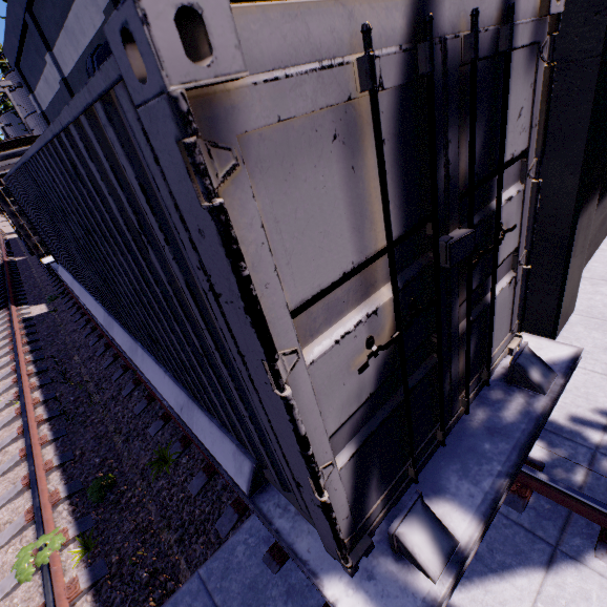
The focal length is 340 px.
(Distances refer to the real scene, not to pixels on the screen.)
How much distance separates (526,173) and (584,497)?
119 inches

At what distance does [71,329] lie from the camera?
33.1 ft

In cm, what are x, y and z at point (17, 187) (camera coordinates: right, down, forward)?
(-567, -229, 669)

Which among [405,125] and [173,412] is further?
[173,412]

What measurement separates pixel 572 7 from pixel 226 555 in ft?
21.8

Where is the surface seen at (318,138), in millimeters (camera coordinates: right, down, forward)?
(49, -543, 1121)

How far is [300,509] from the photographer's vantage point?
7.42 feet

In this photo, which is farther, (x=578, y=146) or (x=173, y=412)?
(x=578, y=146)

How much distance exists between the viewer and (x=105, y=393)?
690 cm

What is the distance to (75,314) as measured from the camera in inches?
431

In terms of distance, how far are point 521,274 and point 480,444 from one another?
1454 mm

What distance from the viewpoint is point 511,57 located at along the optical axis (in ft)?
6.12

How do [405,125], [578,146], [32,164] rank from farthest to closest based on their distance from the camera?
[578,146], [32,164], [405,125]

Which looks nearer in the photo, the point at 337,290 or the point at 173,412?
the point at 337,290

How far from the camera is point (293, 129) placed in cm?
105

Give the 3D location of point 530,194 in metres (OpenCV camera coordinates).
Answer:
(1.69, -0.81, 2.53)

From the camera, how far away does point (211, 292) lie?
1.35 meters

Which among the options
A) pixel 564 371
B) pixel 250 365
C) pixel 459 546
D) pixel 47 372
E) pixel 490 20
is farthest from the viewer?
pixel 47 372

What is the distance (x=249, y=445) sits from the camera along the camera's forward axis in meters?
2.48

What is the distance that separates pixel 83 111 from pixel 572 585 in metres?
4.66

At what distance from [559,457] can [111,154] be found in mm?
4855

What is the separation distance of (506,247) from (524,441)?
1.42m

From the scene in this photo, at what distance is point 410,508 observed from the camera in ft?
6.48
